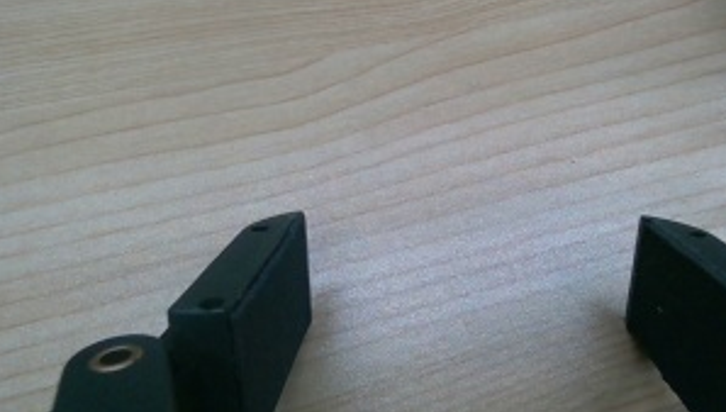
Input: distance camera the spot at x=332, y=335
[centimeters] Digits only.
Output: 10.6
Input: Report the depth value at the spot at x=476, y=10. [centimeters] Digits only.
Output: 15.2
Input: farther from camera: the spot at x=354, y=408 than the spot at x=315, y=113?
Output: No.
Input: which is nearer, the spot at x=403, y=286 or the spot at x=393, y=101
Output: spot at x=403, y=286
